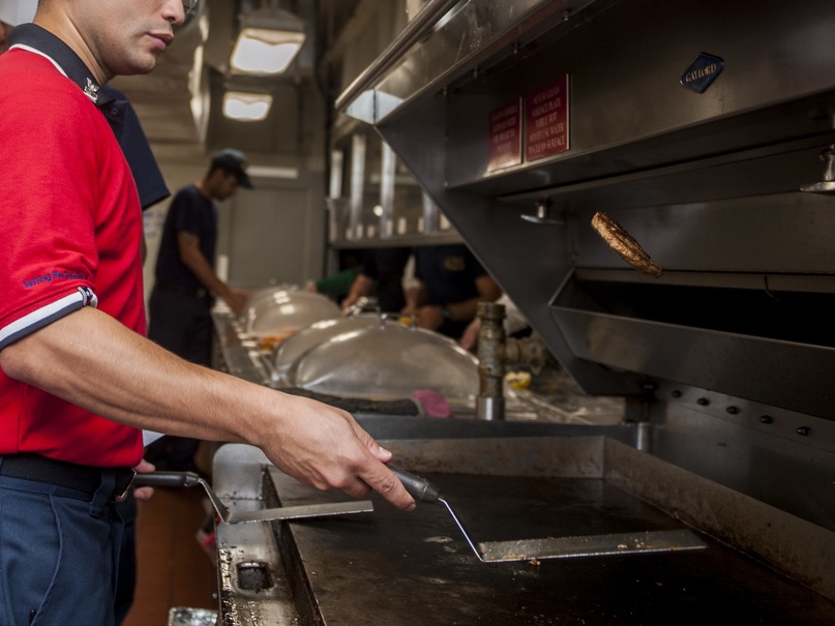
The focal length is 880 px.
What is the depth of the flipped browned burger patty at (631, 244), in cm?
158.8
